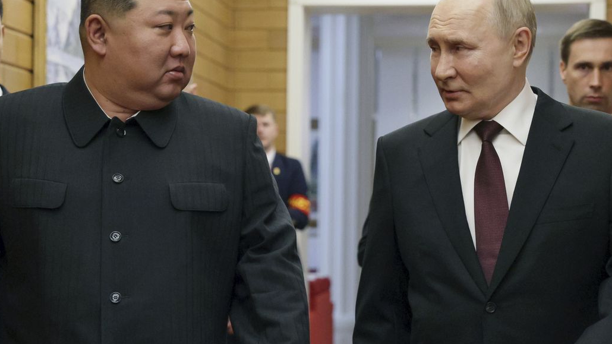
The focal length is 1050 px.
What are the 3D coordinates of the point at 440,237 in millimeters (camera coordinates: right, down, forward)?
(260, 126, 2033)

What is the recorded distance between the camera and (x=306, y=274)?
23.5ft

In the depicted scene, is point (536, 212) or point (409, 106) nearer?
point (536, 212)

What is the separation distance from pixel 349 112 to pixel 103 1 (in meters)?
8.57

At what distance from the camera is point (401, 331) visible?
2160 mm

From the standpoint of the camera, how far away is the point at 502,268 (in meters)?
1.96

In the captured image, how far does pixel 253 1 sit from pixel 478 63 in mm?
5259

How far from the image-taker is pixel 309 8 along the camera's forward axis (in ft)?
23.5

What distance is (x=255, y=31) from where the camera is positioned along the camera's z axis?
282 inches

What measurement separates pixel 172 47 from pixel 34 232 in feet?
1.43

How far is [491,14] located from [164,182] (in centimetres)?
71

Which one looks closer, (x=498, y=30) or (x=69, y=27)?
(x=498, y=30)

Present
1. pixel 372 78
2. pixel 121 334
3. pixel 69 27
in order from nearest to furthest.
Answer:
pixel 121 334, pixel 69 27, pixel 372 78

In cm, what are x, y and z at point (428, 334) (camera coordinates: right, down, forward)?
(24, 31, 203)

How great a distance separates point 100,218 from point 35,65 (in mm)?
2437

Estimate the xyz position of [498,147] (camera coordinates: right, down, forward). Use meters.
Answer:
(0.38, -0.05, 2.09)

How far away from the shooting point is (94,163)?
2.00 metres

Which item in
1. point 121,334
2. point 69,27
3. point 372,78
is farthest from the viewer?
point 372,78

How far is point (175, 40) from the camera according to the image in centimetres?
202

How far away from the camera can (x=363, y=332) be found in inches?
83.6

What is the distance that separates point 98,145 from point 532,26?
2.93 feet

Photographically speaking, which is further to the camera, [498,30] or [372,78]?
[372,78]

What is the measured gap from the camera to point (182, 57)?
6.67ft
